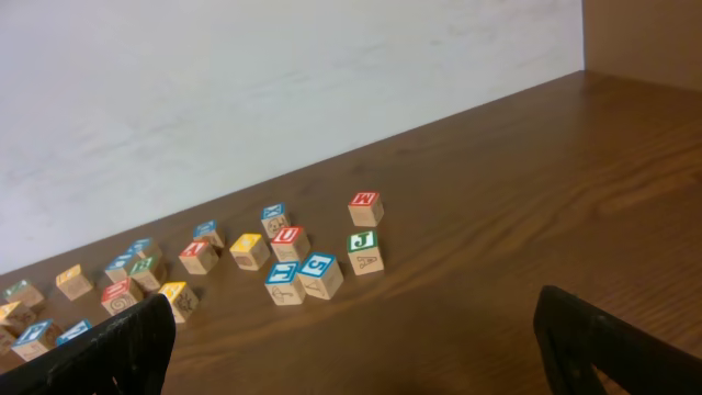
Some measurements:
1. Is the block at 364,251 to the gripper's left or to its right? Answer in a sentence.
For alignment with the block at 364,251, the direction of travel is right.
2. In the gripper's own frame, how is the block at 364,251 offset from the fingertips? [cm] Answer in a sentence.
In the gripper frame, the offset from the fingertips to the block at 364,251 is 1.5 cm to the right, 12.0 cm down and 21.8 cm forward.
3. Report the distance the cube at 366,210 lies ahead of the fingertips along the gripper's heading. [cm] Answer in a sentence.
The cube at 366,210 lies ahead of the gripper tips, along the gripper axis, by 29.5 cm.
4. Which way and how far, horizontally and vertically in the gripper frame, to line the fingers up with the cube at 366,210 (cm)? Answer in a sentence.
Aligning the claw with the cube at 366,210 in the gripper's own frame takes 2.0 cm to the right and 11.4 cm down.
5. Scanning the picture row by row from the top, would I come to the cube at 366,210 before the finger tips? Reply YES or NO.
YES.
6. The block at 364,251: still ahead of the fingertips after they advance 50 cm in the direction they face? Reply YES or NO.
NO.
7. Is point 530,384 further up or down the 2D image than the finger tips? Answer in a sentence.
Point 530,384 is further down in the 2D image.
